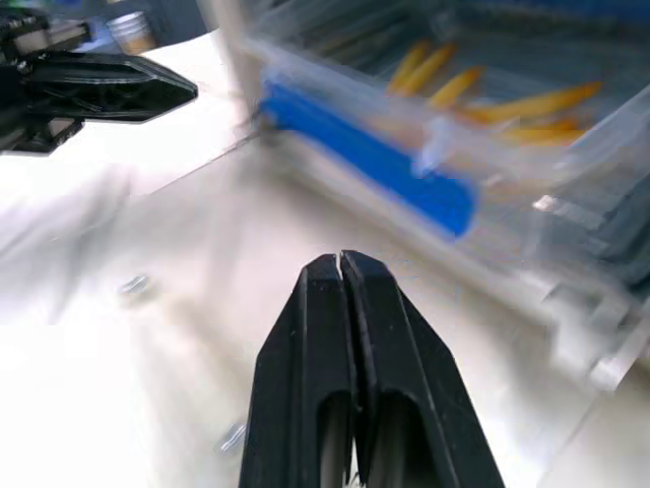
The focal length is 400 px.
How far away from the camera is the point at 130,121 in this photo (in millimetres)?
197

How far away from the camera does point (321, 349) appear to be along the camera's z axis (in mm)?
62

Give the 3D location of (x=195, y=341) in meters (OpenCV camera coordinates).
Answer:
(-0.061, 0.050, 0.202)

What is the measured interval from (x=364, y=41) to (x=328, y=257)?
0.23m

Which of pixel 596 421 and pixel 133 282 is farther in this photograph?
pixel 133 282

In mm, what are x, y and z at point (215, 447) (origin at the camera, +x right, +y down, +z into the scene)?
(-40, 82, 159)

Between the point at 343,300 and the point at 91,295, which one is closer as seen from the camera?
the point at 343,300

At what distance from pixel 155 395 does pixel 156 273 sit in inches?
3.40

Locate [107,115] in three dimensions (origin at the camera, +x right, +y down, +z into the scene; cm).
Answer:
(-9.9, -6.0, 18.9)

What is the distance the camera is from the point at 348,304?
75mm

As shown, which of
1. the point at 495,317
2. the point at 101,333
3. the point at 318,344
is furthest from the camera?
the point at 101,333

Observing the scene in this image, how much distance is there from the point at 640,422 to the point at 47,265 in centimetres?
33.5

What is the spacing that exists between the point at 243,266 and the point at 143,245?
0.09 m

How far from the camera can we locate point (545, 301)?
0.481 ft

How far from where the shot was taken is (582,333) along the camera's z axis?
13.8 cm

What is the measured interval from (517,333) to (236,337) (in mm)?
128

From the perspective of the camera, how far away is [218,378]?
182 mm

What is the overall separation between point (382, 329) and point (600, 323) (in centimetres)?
11.5

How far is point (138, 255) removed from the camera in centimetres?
26.6

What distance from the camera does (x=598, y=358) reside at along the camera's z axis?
0.14m

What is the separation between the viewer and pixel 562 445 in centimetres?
13.5

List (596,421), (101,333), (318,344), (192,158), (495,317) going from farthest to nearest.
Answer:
(192,158) > (101,333) > (495,317) > (596,421) > (318,344)

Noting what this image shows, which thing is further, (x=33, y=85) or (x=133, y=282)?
(x=133, y=282)
